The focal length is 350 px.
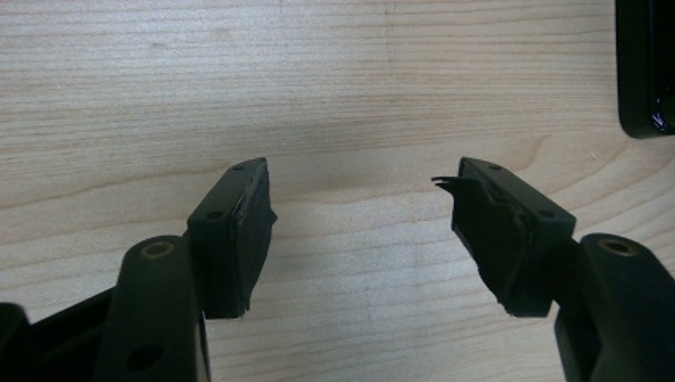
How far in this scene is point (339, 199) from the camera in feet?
0.432

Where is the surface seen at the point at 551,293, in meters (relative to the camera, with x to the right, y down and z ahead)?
(0.048, 0.023, 0.076)

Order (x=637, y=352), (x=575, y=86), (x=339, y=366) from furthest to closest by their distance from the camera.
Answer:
(x=575, y=86) > (x=339, y=366) > (x=637, y=352)

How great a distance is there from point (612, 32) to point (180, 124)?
0.632 feet

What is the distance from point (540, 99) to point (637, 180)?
6.9cm

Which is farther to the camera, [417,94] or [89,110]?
[417,94]

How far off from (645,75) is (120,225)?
0.726ft

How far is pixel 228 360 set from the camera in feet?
0.409

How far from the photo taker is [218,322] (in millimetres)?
123

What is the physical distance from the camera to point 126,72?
0.369ft

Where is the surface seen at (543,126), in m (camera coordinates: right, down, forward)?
(0.092, -0.028, 0.152)

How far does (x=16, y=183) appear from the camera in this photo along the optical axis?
10.7cm

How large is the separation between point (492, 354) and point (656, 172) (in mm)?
122

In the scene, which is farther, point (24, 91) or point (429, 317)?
point (429, 317)

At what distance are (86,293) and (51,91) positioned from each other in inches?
2.60

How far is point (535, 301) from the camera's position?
0.077 meters

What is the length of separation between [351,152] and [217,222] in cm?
7.1

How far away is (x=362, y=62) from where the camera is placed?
13.1cm

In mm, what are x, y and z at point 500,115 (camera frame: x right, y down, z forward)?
(70, -32, 147)

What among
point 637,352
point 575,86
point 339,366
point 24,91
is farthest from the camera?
point 575,86

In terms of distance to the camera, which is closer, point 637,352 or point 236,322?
point 637,352

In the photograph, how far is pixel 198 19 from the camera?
0.117 metres

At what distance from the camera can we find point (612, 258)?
66 mm
